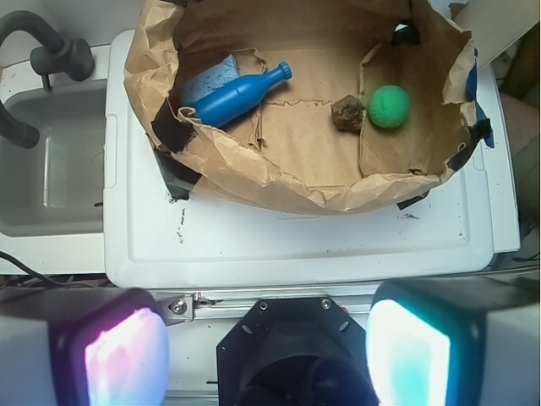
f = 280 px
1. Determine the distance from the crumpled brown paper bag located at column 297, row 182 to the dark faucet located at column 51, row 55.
Roughly 32.1 centimetres
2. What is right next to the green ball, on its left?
a brown, rock-like lump
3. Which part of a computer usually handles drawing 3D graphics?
the graphics card (GPU)
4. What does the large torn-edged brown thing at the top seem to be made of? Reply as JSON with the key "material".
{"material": "paper"}
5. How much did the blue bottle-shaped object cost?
I can't tell its price from the photo.
